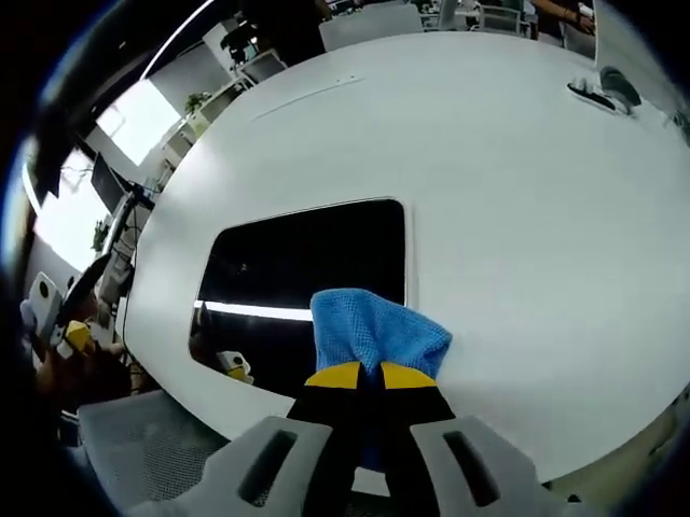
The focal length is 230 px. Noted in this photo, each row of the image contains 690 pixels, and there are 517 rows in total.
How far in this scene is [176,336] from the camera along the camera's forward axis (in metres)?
0.212

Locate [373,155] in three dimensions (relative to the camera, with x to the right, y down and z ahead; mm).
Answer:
(17, -113, 220)

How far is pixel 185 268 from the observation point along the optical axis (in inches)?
10.22

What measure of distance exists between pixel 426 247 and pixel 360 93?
13.03 inches

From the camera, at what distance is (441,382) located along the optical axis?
0.116m

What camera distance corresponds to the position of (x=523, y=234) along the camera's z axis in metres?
0.135

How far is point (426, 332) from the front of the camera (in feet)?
0.342

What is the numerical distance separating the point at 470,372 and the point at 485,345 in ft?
0.062

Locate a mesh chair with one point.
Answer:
[129, 447]

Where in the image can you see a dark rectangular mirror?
[297, 280]

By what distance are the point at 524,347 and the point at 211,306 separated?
0.902ft

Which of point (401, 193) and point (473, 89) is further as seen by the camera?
point (473, 89)

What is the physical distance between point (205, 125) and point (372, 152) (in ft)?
12.727

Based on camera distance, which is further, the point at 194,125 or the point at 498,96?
the point at 194,125

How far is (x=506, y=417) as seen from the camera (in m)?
0.091

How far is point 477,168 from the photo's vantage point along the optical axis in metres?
0.172

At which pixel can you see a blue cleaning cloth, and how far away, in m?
(375, 329), 0.112 m

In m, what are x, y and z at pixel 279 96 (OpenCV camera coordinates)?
(-0.220, -0.476, 0.492)

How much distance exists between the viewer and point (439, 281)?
0.144 metres

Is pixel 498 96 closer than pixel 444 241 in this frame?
No
